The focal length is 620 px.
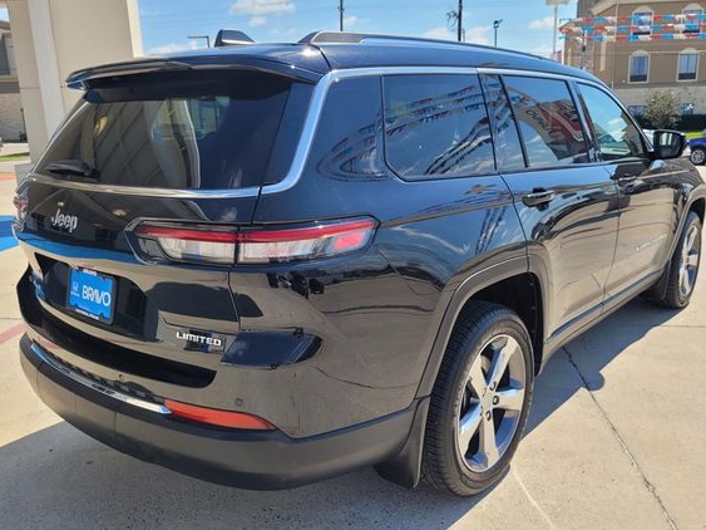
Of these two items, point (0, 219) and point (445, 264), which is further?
point (0, 219)

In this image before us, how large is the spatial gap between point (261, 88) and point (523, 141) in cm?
145

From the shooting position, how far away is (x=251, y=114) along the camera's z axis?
2.01 metres

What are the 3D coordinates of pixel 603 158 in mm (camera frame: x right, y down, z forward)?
(1496, -632, 3687)

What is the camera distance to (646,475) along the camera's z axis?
2904 millimetres

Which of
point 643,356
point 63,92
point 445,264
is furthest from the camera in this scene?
point 63,92

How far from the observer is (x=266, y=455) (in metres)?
1.94

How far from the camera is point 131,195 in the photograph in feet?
6.77

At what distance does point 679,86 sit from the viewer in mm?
50741

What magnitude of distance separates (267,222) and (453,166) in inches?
38.2

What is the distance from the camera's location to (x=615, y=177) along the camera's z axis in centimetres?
365

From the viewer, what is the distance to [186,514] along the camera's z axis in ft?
8.74

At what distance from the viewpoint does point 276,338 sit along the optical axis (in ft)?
6.17

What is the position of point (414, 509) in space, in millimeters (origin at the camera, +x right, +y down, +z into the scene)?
(269, 1066, 2693)

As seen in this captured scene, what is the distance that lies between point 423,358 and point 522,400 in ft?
3.01

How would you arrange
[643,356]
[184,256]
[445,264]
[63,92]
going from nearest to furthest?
[184,256], [445,264], [643,356], [63,92]

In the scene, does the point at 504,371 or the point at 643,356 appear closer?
the point at 504,371

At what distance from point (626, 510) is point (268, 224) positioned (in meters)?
2.02

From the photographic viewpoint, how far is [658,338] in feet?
15.2

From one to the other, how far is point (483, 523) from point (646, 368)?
2.10 m

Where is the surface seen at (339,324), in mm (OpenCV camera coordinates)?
(-44, 189, 1964)

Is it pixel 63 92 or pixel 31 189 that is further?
pixel 63 92

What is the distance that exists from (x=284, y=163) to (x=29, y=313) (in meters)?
1.50
